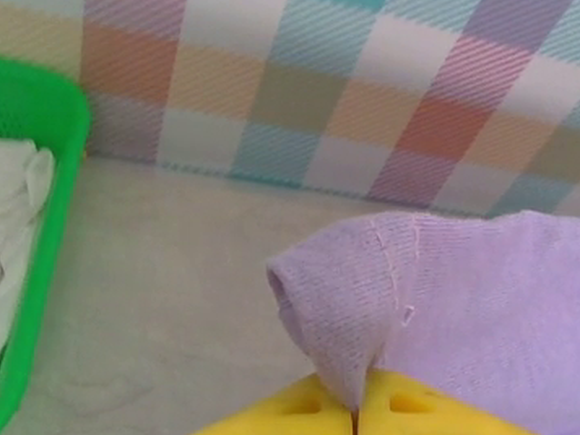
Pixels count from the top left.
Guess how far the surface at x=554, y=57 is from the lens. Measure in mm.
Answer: 630 mm.
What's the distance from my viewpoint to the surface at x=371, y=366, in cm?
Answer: 9.0 cm.
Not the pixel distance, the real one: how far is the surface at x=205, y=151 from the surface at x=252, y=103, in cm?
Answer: 9.4 cm.
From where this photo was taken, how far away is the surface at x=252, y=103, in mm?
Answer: 683 mm.
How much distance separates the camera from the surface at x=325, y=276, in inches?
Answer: 3.6 in.
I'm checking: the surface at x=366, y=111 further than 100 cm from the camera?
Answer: No.
